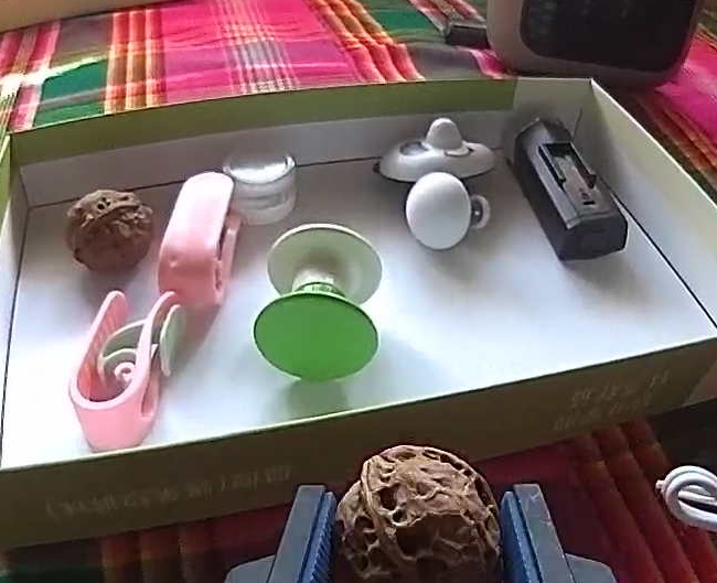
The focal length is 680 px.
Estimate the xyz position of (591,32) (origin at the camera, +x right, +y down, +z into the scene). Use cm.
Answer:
(11.7, -13.6, 31.9)

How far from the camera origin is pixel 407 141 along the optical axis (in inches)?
9.99

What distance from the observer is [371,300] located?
21.8cm

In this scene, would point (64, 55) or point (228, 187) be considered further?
point (64, 55)

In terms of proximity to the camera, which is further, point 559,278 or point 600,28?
point 600,28

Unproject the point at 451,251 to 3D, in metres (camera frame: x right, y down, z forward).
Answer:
(0.032, -0.014, 0.237)

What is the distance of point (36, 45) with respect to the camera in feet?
1.177

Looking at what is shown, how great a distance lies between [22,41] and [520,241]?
0.324 metres

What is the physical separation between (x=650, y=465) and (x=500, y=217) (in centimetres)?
11.1

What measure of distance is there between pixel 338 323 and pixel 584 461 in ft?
0.260

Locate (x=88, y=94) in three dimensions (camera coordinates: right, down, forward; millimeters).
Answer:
(-134, -98, 309)

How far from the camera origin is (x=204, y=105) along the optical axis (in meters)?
0.238

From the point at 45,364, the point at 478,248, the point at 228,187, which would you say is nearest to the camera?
the point at 45,364

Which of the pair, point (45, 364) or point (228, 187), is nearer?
point (45, 364)

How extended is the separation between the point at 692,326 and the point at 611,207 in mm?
51

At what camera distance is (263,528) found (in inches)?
6.37

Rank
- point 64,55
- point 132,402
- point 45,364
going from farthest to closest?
point 64,55 → point 45,364 → point 132,402

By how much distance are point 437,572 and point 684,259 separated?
0.589 ft

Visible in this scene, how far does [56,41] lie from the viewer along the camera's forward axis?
36.0 centimetres

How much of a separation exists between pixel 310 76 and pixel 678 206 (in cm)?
18.7

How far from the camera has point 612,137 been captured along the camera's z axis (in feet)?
0.865

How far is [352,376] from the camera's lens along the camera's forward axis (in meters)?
0.195

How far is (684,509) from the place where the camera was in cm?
13.8
